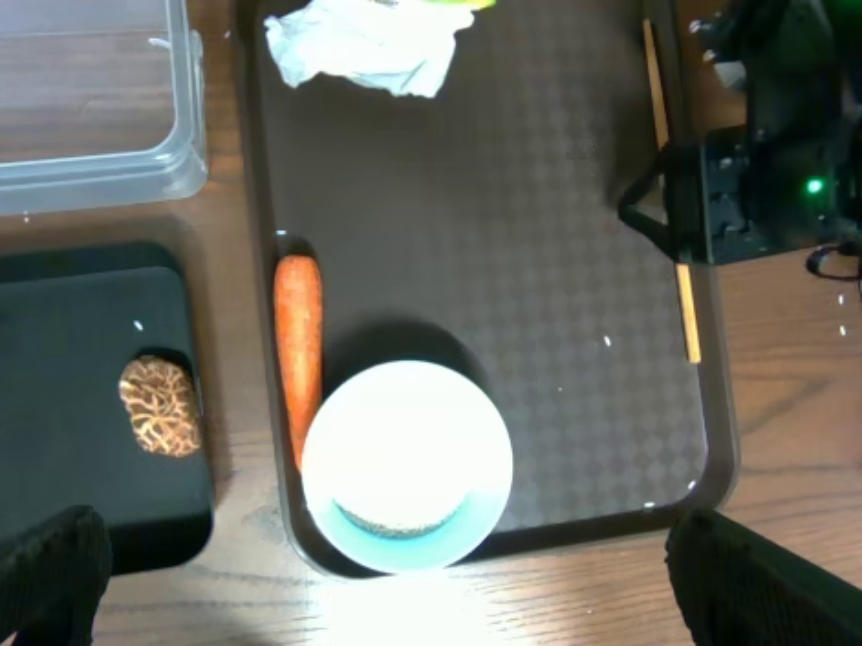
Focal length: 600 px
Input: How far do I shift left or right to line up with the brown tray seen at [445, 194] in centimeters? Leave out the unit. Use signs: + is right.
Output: +3.4
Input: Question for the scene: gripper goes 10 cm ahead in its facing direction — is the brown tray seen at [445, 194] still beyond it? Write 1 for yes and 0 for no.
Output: 1
